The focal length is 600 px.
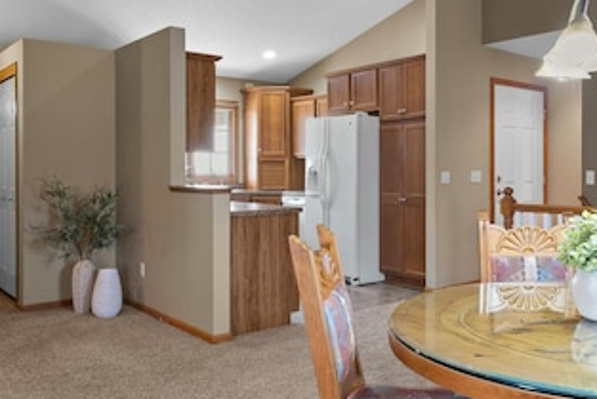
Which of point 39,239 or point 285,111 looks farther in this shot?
point 285,111

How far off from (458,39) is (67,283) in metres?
3.95

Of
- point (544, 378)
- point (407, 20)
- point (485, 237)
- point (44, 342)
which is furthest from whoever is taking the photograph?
point (407, 20)

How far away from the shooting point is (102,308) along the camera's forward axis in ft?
16.0

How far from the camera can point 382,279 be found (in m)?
6.04

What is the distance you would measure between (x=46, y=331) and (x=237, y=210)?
156 cm

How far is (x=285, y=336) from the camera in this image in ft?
13.7

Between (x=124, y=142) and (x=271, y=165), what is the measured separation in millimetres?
2375

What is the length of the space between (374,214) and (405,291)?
34.3 inches

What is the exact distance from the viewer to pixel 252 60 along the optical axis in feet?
23.2

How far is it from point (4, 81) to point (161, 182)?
1981 mm

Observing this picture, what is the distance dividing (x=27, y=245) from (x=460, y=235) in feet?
11.8

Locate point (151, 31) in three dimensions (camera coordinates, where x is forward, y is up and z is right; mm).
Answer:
(5769, 1557, -1314)

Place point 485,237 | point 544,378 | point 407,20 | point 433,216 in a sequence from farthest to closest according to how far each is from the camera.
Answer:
1. point 407,20
2. point 433,216
3. point 485,237
4. point 544,378

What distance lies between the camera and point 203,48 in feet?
21.4

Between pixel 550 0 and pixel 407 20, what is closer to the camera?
pixel 550 0

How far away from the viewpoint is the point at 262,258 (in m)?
4.39

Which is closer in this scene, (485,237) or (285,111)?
(485,237)

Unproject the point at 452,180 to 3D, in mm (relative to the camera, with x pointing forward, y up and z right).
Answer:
(5180, 171, 1382)

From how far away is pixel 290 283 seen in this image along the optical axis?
449cm

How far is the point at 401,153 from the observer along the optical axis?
586 cm

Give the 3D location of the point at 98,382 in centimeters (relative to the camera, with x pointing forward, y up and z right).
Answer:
(345, -97, -104)

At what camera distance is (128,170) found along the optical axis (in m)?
5.28
